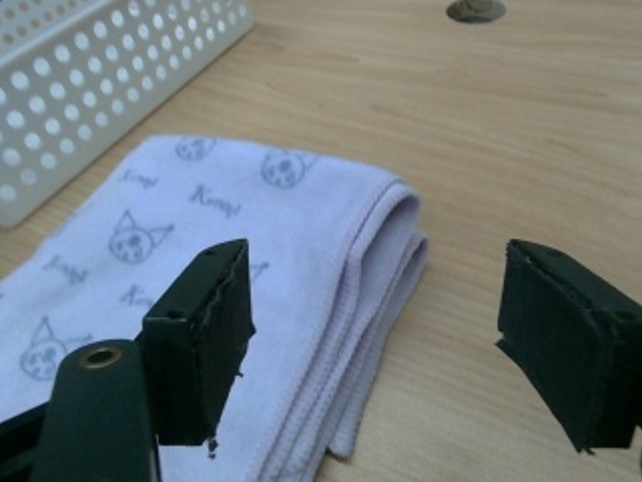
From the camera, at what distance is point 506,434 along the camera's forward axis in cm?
15.8

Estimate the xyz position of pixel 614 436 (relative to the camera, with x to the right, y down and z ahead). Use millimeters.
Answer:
(48, 32, 69)

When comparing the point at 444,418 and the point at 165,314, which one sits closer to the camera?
the point at 165,314

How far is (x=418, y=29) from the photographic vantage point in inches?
14.04

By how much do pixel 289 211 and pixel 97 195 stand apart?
4.31 inches

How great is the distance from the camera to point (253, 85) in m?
0.337

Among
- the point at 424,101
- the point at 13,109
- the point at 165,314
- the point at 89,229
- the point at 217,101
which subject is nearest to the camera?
the point at 165,314

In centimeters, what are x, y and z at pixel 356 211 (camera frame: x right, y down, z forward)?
(1.4, -1.2, 17.6)

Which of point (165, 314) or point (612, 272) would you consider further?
point (612, 272)

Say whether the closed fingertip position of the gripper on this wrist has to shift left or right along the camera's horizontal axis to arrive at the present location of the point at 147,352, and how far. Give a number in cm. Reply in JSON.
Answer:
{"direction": "left", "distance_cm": 4.1}

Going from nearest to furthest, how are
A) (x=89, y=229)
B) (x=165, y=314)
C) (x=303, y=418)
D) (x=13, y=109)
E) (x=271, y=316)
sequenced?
(x=165, y=314), (x=303, y=418), (x=271, y=316), (x=89, y=229), (x=13, y=109)

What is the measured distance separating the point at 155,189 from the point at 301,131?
111 mm

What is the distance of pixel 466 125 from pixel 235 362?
0.766 ft

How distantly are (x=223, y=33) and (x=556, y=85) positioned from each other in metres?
0.260

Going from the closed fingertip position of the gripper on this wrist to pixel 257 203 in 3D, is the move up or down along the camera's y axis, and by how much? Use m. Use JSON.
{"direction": "up", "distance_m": 0.024}

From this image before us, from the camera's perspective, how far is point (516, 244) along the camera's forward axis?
0.307 ft

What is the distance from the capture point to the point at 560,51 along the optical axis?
308mm

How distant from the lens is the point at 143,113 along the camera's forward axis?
0.321 meters

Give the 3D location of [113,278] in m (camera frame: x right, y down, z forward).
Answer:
(-0.094, 0.017, 0.201)

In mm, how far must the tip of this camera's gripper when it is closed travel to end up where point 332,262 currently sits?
59

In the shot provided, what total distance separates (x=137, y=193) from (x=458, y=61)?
0.243 metres

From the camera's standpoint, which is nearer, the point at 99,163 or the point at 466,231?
the point at 466,231

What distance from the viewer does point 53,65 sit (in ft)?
0.840

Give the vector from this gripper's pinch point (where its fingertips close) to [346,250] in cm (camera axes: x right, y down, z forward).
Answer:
(-0.4, -0.3, 5.7)

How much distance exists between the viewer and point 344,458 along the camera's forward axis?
16.2 cm

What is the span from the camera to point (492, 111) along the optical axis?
27.6cm

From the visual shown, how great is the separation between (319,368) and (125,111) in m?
0.242
